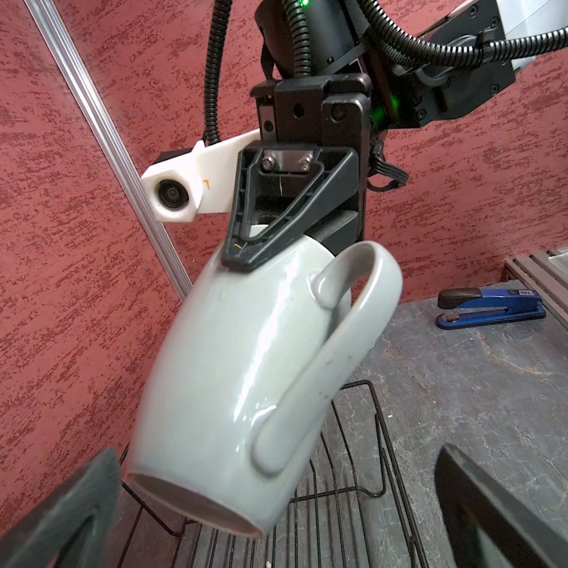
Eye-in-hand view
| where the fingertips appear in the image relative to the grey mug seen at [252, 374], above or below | below |
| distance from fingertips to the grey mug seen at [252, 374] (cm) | 2.5 |
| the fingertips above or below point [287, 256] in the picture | below |
